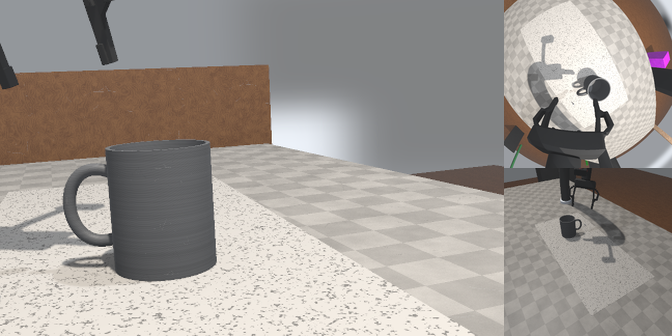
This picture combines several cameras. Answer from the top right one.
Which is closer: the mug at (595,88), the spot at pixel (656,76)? The mug at (595,88)
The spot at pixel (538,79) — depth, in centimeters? About 28.6cm
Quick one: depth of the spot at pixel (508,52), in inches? About 8.4in
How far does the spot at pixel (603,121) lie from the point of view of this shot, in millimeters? About 398mm
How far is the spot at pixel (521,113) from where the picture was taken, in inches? About 11.7in
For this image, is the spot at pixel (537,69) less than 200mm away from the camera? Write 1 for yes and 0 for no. 0
